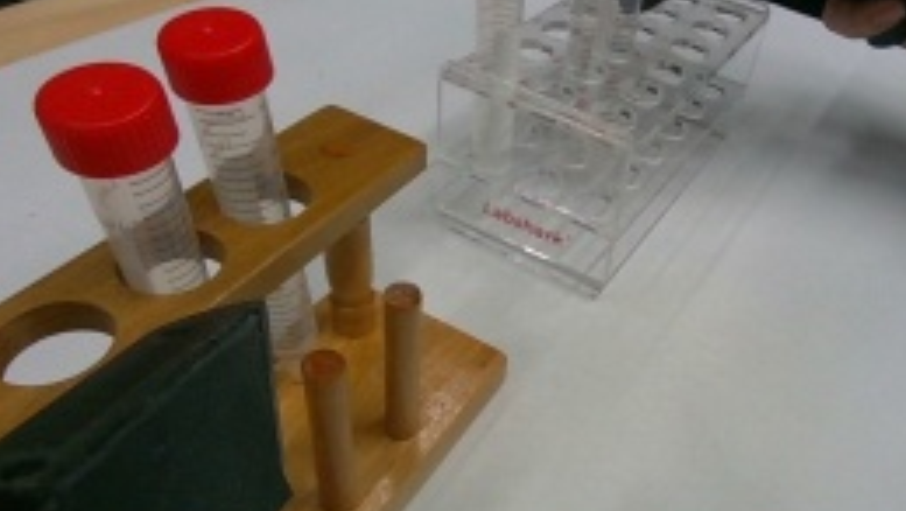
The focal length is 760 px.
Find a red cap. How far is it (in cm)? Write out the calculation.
Pixel: (103, 113)
Endpoints: (88, 67), (123, 173)
Size in pixels = √((123 - 88)² + (173 - 67)²) = 112 px
True size ≈ 2.0 cm
Depth = focal length × true size / size in pixels = 760 × 2.0 / 112 = 13.6 cm
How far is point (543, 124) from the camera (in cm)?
27.8
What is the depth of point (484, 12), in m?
0.262
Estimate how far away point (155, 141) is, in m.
0.135
